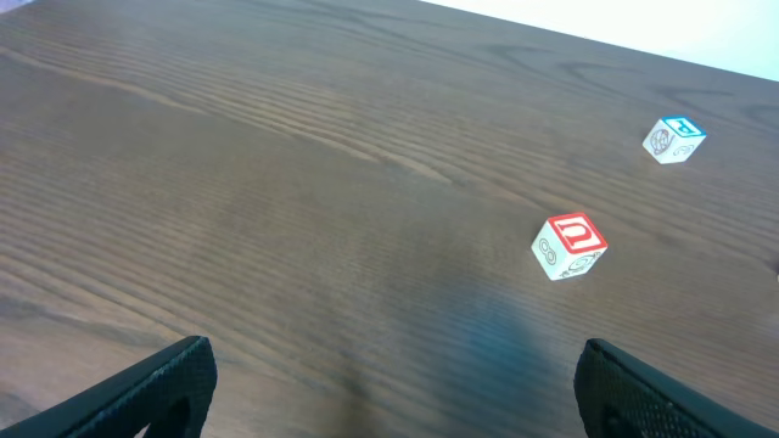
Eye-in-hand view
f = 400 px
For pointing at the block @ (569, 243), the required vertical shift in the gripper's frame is down.
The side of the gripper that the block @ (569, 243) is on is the right.
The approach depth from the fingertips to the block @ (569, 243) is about 14.6 cm.
